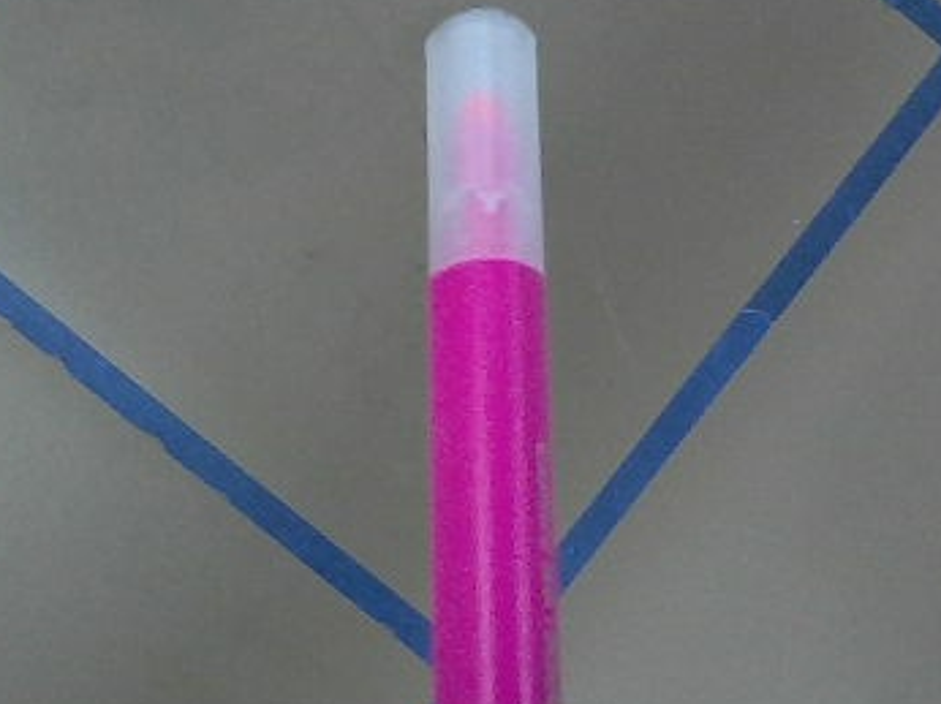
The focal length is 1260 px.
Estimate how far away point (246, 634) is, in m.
0.393
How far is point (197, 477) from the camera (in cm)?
38.9
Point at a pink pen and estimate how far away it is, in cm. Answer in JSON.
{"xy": [488, 221], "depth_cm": 16.2}
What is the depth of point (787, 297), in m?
0.389
